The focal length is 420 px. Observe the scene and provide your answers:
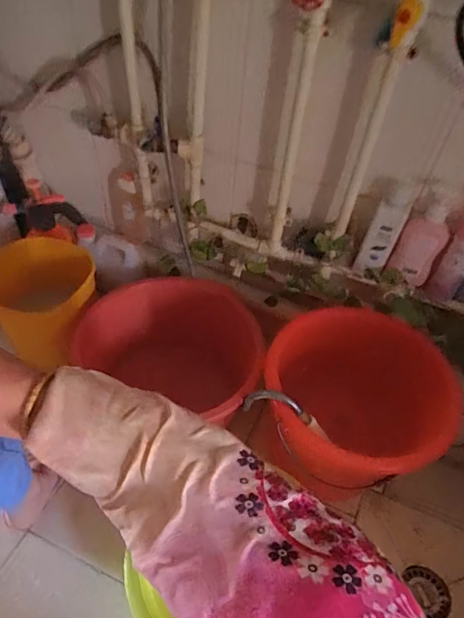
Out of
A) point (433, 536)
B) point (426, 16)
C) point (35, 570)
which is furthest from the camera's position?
point (433, 536)

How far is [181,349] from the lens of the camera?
869 millimetres

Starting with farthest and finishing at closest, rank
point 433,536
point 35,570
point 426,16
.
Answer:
point 433,536 → point 35,570 → point 426,16

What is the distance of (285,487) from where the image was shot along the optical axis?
310mm

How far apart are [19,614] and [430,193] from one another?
3.160ft

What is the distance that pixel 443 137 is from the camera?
2.241 ft

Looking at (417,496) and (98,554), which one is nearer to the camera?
(98,554)

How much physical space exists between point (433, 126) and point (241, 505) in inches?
24.56

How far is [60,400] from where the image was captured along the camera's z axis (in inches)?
12.86

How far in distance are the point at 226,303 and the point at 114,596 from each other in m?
0.596

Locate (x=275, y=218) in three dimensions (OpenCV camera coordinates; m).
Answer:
(0.081, -0.165, 0.825)

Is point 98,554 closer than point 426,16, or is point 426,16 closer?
point 426,16

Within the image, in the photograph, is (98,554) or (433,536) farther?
(433,536)

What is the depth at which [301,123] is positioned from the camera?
72.5 centimetres

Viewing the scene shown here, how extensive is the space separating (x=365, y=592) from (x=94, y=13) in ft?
3.230

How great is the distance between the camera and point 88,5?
806mm

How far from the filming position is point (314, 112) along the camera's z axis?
70.5cm

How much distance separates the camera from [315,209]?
795mm

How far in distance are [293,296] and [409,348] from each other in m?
0.277

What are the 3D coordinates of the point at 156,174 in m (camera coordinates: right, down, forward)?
(-0.153, -0.261, 0.871)

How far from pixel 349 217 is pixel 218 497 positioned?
59.5 centimetres

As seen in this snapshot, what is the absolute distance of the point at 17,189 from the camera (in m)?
1.124

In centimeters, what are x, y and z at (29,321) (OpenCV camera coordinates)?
(-38.5, 2.7, 78.0)
